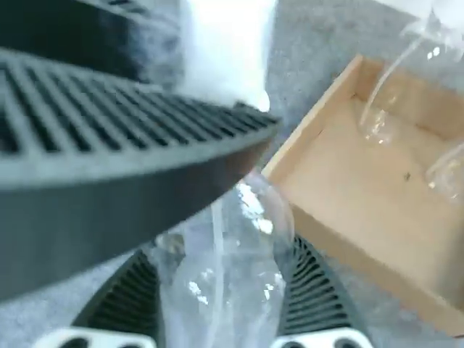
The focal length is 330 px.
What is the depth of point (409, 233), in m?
0.24
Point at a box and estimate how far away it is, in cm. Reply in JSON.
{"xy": [365, 204], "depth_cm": 25.5}
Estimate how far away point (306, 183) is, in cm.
26.6
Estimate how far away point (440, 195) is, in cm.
25.9
